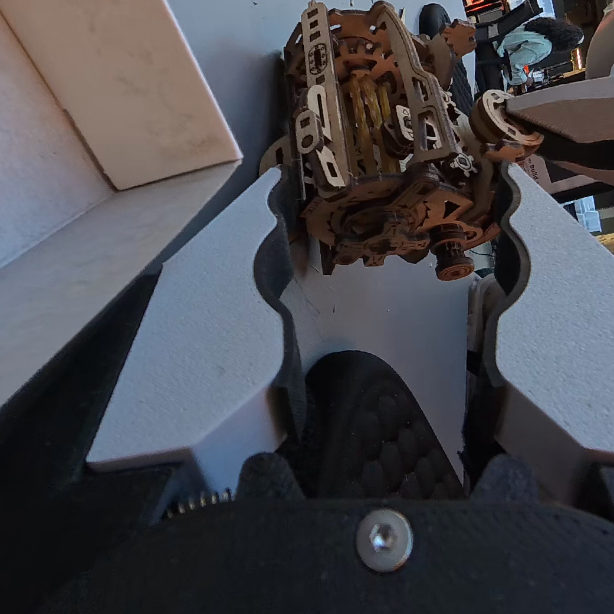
Question: Give me the range from the camera to point [479, 153]. Report lengths in meters.
Answer: 0.138 m

Question: distance from camera to point [388, 414]? Report lengths in meters.
Answer: 0.183 m

Question: Depth estimate for point [463, 187], please. Report lengths in meters.
Answer: 0.138 m

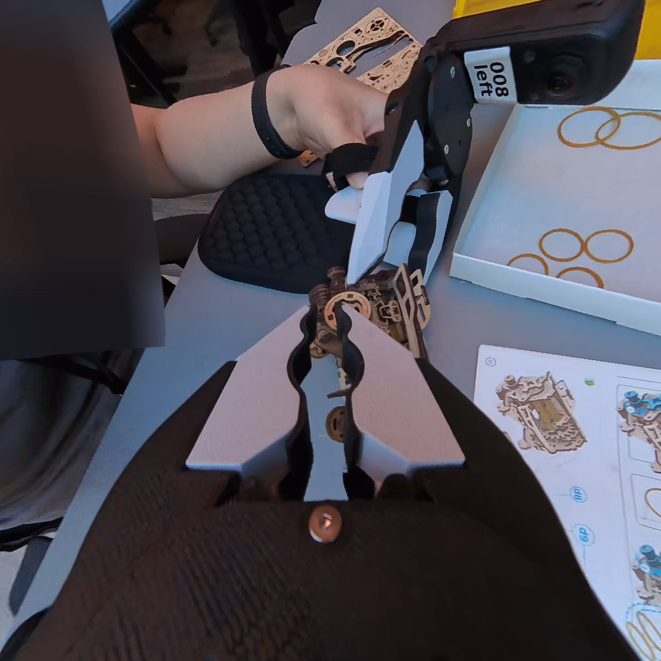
Question: Give me the range from the camera to point [121, 477]. Report lengths in meters.
Answer: 0.062 m

Question: distance from camera to point [535, 415]? Report lengths in meters.
Answer: 0.183 m

Question: Depth estimate for point [411, 410], please. Report lengths in meters.
Answer: 0.077 m

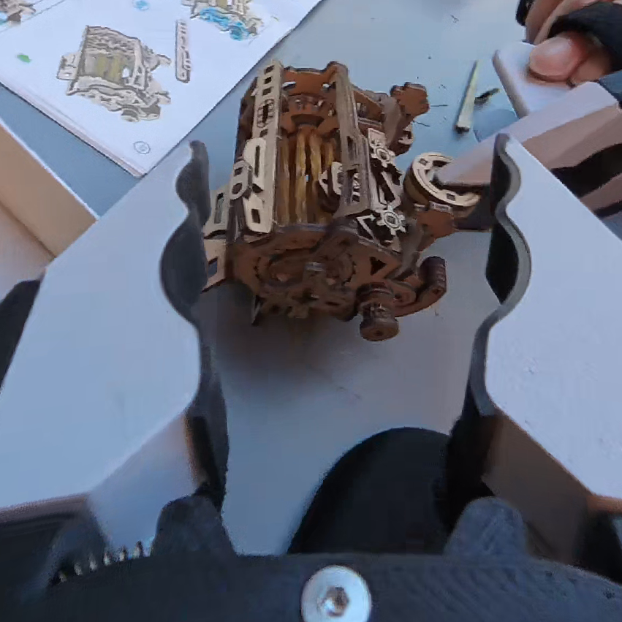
Question: Give me the range from the camera to point [17, 17]. Report lengths in meters.
Answer: 0.230 m

Question: distance from camera to point [581, 609]? Report lengths in meters.
Answer: 0.054 m

Question: Depth estimate for point [419, 199], please. Report lengths in meters.
Answer: 0.192 m

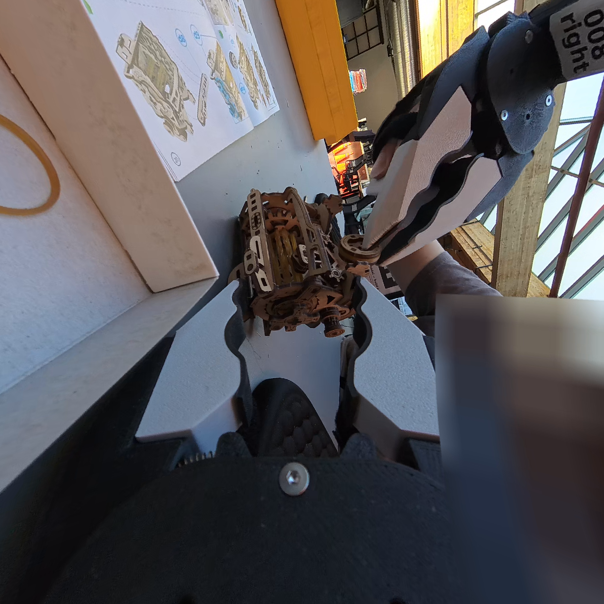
Question: Give me the range from the camera to point [573, 13]. Report lengths in meters.
Answer: 0.134 m

Question: distance from camera to point [83, 271]? Report lengths in meters.
Answer: 0.082 m

Question: Depth estimate for point [202, 302], please. Report lengths in meters.
Answer: 0.134 m

